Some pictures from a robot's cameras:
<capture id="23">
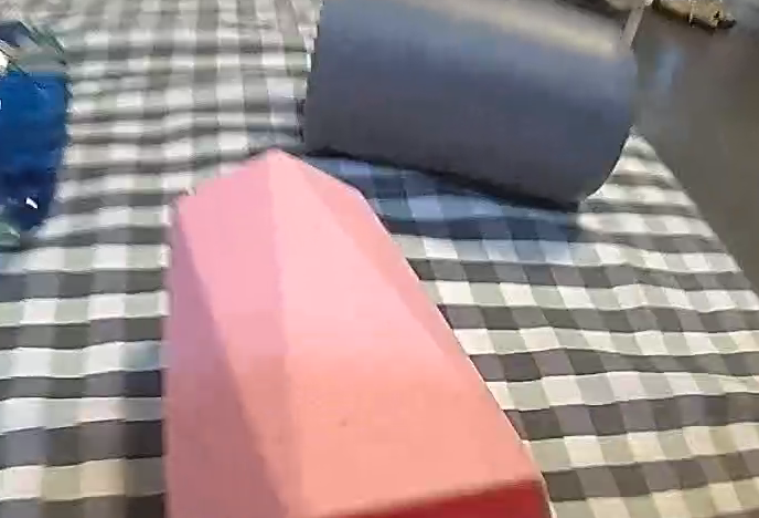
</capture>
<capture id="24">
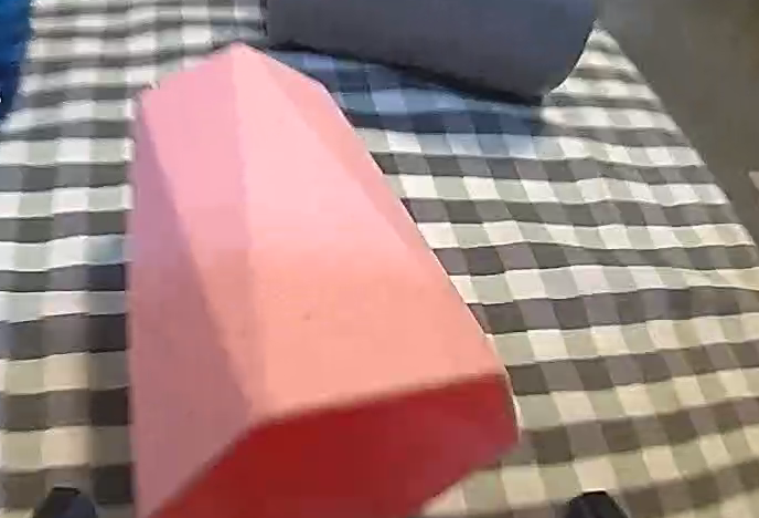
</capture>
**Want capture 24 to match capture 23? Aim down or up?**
up

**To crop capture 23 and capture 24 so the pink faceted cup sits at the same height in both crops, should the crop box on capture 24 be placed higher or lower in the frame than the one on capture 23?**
higher

